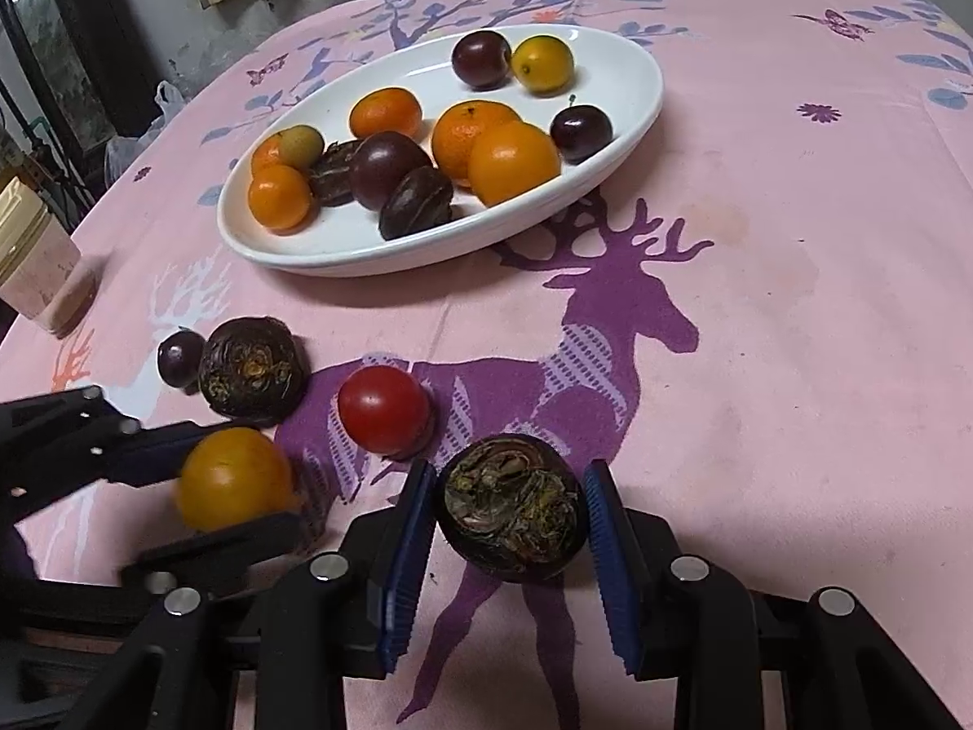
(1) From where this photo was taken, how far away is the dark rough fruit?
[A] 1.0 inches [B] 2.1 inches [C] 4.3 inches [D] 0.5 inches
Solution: C
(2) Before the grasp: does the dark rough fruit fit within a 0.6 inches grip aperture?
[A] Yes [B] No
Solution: B
